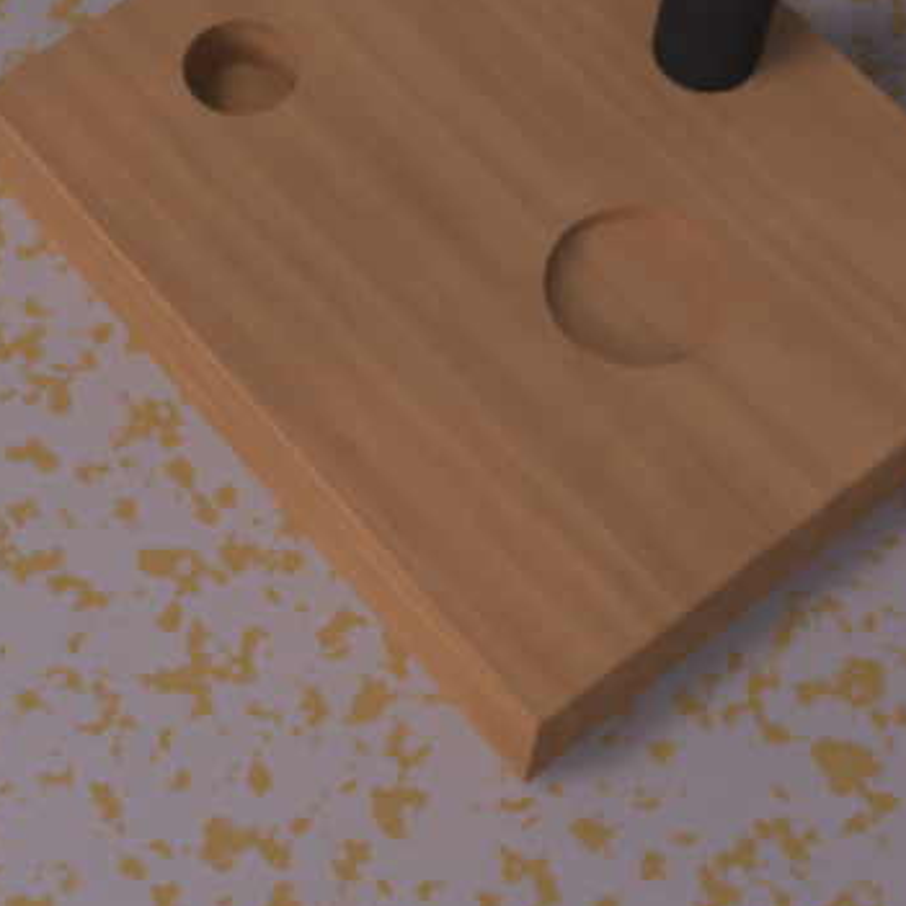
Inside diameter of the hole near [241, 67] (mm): 17
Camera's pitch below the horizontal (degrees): 63
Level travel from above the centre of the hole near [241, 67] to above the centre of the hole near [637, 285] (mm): 66
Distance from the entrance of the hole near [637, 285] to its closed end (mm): 4
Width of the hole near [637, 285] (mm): 26
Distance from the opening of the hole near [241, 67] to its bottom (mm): 11
